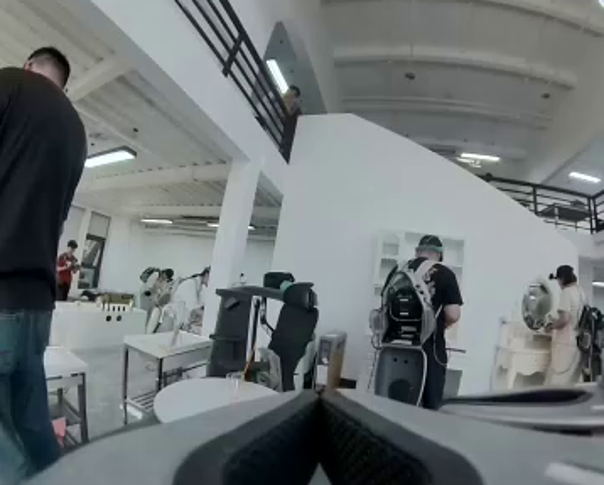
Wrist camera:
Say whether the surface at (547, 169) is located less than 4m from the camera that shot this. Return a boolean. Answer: false
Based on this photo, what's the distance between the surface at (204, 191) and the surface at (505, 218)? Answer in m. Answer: 4.766
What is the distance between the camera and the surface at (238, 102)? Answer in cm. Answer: 232.5
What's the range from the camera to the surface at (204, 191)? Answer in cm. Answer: 455.6
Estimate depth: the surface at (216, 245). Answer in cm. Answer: 252.8
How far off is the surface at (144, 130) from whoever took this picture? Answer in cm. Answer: 267.2
